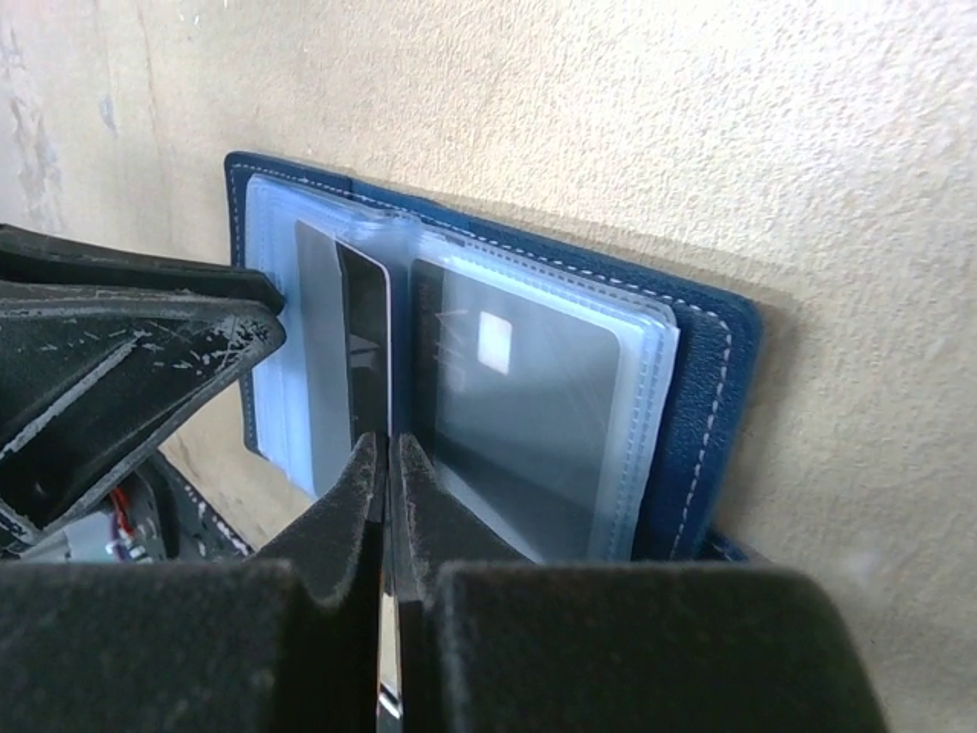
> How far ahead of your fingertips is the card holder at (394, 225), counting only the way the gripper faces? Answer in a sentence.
The card holder at (394, 225) is 3.6cm ahead.
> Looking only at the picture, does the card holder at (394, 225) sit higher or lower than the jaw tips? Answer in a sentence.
In the picture, the card holder at (394, 225) appears higher than the jaw tips.
